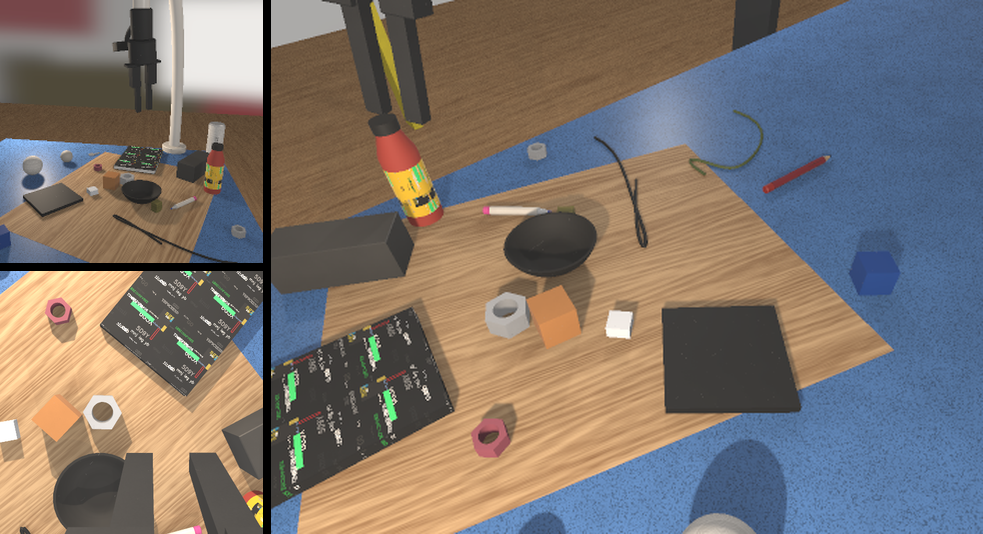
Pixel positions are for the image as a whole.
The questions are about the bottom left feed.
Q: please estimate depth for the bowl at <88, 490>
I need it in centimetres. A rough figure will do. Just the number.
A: 36
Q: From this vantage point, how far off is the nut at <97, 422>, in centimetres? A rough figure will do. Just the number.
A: 34
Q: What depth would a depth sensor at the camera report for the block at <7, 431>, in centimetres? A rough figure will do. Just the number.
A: 34
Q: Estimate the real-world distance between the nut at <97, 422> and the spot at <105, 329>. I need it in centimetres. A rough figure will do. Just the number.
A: 11
